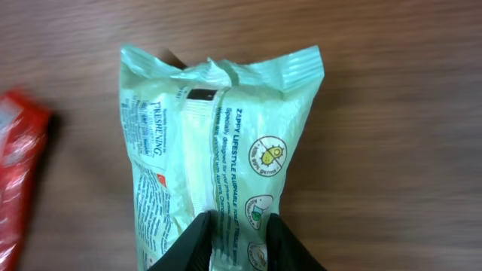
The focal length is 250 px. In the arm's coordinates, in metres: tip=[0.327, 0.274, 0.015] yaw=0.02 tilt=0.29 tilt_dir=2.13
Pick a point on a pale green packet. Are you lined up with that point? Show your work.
Pale green packet: at (213, 116)
Where the gripper would land: (238, 224)
Offset right in the picture ≈ -0.007 m
Offset up in the picture ≈ 0.043 m
Picture right, in the arm's axes = (cos(yaw), sin(yaw)) = (cos(0.02), sin(0.02)) = (1.000, 0.020)
Picture up, in the arm's axes = (-sin(yaw), cos(yaw)) = (-0.020, 1.000)
Move = offset right · picture right + offset up · picture up = -0.007 · (1.000, 0.020) + 0.043 · (-0.020, 1.000) = (-0.008, 0.043) m
Goal = tip + move = (0.327, 0.274) + (-0.008, 0.043) = (0.319, 0.317) m
Distance to move = √((-0.008)² + 0.043²) = 0.044 m
Lined up (within 0.02 m)? 0.044 ≥ 0.02, so no
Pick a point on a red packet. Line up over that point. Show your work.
Red packet: at (24, 116)
Where the gripper would land: (238, 224)
Offset right in the picture ≈ -0.116 m
Offset up in the picture ≈ 0.038 m
Picture right, in the arm's axes = (cos(yaw), sin(yaw)) = (cos(0.02), sin(0.02)) = (1.000, 0.020)
Picture up, in the arm's axes = (-sin(yaw), cos(yaw)) = (-0.020, 1.000)
Move = offset right · picture right + offset up · picture up = -0.116 · (1.000, 0.020) + 0.038 · (-0.020, 1.000) = (-0.117, 0.036) m
Goal = tip + move = (0.327, 0.274) + (-0.117, 0.036) = (0.210, 0.310) m
Distance to move = √((-0.117)² + 0.036²) = 0.122 m
Lined up already (within 0.02 m)? 0.122 ≥ 0.02, so no
